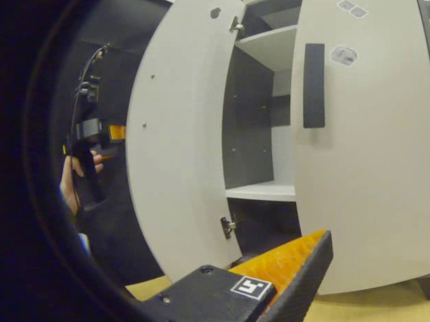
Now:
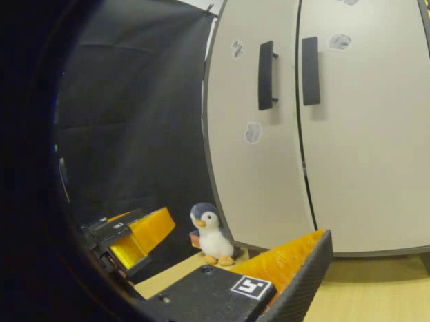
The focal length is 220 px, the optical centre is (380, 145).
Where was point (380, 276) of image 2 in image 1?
[375, 300]
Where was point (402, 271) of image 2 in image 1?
[399, 295]
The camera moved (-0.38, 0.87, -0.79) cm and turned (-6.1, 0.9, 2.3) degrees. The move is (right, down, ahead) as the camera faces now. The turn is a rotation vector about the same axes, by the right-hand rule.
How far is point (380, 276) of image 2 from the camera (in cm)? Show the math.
Same point in image 1: (375, 300)
Lens distortion: too large to triangulate
Depth by eye ≈ 47.9 cm
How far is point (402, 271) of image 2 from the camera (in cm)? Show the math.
Same point in image 1: (399, 295)
Lens distortion: too large to triangulate
Depth by eye ≈ 49.5 cm
